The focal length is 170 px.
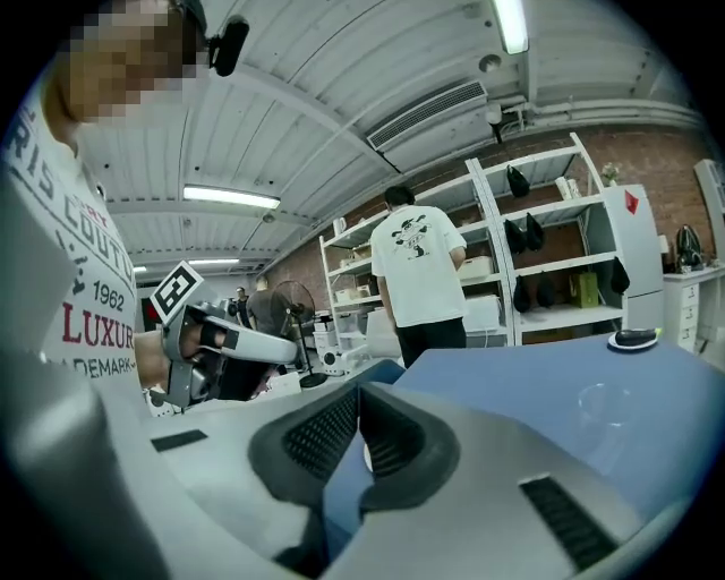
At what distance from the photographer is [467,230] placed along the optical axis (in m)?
1.179

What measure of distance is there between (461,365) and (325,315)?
8.230ft

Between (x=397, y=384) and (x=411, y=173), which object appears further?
(x=411, y=173)

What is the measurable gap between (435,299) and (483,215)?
1458 millimetres

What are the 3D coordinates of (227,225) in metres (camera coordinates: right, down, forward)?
(-2.574, -1.344, 2.625)

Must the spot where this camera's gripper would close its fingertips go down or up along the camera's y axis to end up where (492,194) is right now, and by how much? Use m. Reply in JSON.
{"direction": "up", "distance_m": 0.837}

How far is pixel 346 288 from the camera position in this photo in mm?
2898

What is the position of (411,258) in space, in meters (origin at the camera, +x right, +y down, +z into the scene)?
(0.237, -0.181, 0.795)

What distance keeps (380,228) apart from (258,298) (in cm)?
212.7

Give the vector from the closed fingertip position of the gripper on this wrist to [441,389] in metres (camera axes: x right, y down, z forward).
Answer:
(0.195, 0.168, 0.252)

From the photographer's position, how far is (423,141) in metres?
1.378

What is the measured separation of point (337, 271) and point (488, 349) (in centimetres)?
191.3

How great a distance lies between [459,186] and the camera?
121.7 centimetres

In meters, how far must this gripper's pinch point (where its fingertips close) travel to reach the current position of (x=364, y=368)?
1.370

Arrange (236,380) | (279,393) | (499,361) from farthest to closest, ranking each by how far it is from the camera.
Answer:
(279,393)
(499,361)
(236,380)

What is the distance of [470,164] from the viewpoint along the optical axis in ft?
3.446

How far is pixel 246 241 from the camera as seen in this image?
3.457 metres

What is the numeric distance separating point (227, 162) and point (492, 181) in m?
2.759

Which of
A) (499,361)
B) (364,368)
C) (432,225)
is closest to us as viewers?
(499,361)

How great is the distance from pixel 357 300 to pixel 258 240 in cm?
326.3

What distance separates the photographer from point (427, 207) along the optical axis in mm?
786

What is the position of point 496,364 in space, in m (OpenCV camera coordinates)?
(0.365, 0.184, 0.378)

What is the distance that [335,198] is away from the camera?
2.776m

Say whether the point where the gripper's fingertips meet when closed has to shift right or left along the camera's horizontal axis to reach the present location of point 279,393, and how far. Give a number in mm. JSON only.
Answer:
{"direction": "left", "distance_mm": 978}

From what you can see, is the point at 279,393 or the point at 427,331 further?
the point at 279,393

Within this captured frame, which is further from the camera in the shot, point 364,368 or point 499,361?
point 364,368

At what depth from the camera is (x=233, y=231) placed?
290.7 cm
